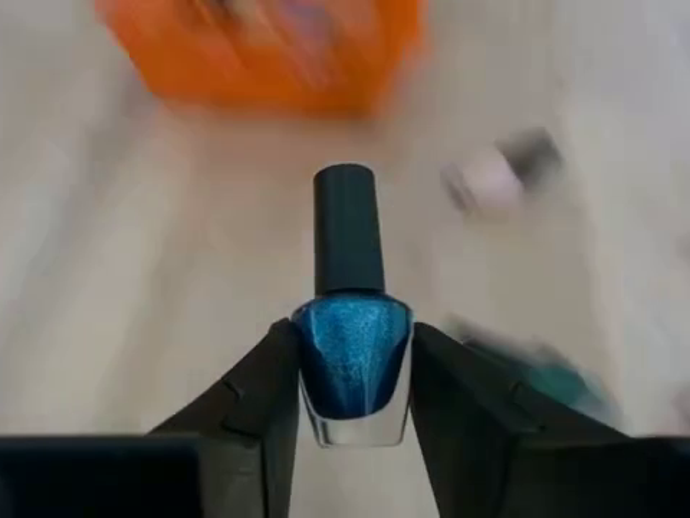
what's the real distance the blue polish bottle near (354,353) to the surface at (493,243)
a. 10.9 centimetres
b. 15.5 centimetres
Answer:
b
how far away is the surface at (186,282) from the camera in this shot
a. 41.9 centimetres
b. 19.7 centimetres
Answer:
b
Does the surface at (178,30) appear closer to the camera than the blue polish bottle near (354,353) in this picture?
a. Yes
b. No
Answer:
b
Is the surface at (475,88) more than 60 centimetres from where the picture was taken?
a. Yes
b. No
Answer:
b
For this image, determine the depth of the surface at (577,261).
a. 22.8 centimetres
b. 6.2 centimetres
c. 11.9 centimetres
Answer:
a
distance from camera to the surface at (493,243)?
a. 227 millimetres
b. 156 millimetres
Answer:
a
